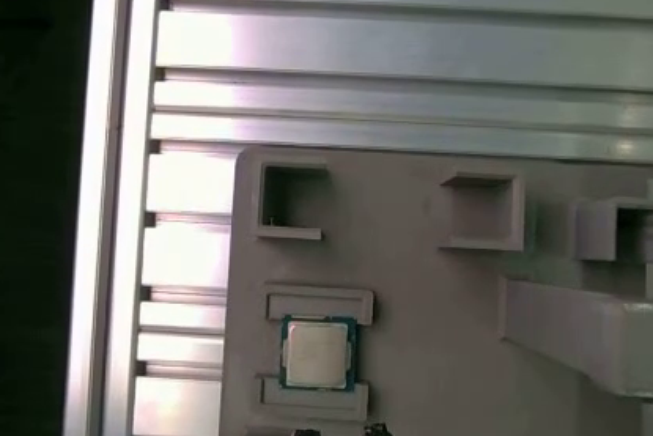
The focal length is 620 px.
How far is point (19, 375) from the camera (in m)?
1.204
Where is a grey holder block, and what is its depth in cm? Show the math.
Pixel: (638, 348)
Endpoints: (594, 383), (608, 295)
Apparent size = √((608 - 594)² + (383 - 295)²) = 89 px
Actual size ≈ 2.8 cm
Distance from the camera = focal length × actual size / apparent size = 620 × 2.8 / 89 = 19.5 cm
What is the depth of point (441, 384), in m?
0.323
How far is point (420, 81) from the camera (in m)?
0.340
